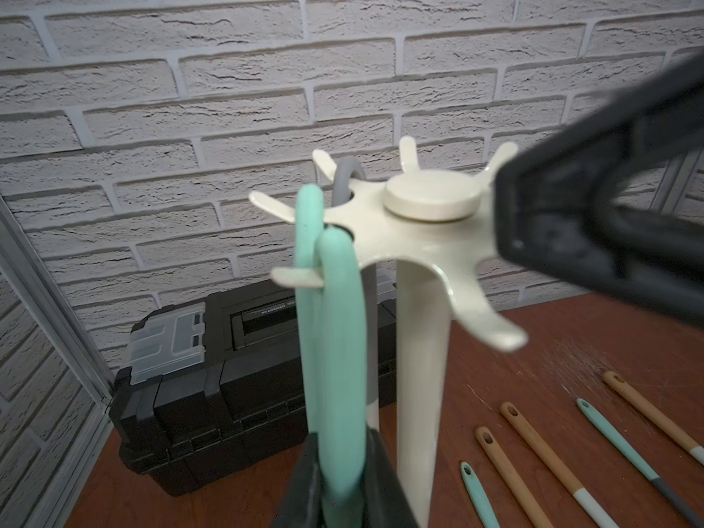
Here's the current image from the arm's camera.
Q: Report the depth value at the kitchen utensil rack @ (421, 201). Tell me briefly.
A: Close to 4.2 inches.
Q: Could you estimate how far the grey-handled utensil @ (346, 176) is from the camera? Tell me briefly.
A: Approximately 5.3 inches.
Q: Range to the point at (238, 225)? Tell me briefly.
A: 20.1 inches or so.
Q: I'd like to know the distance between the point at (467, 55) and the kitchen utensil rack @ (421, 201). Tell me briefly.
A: Looks like 18.8 inches.
